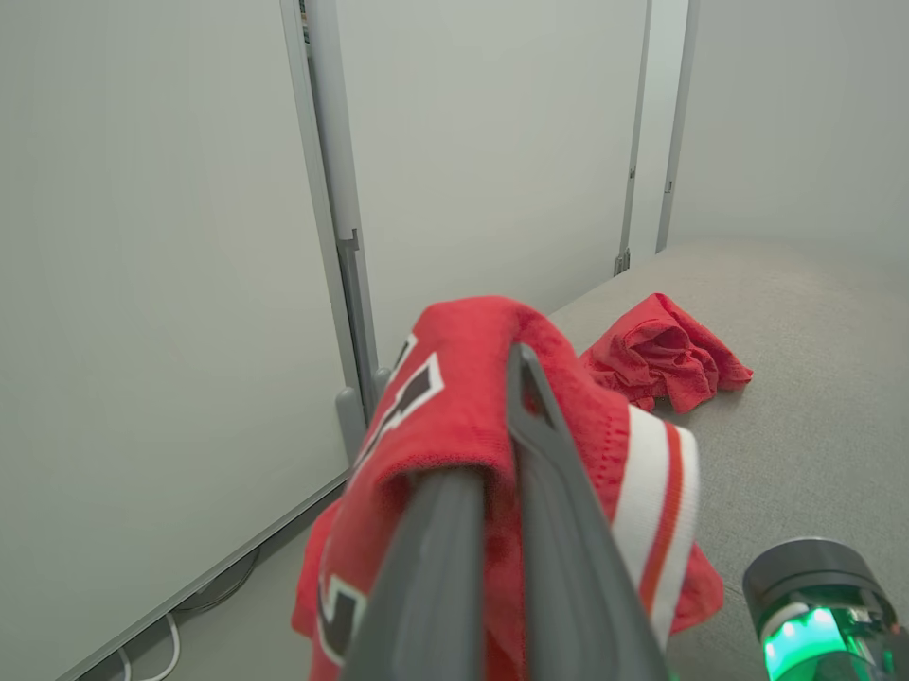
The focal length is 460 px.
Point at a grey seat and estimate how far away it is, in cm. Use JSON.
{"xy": [818, 443], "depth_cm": 46.5}
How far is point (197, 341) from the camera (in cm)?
57.2
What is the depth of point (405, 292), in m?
0.843
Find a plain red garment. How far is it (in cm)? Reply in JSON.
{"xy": [658, 357], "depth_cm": 47.6}
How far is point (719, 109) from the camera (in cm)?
126.4
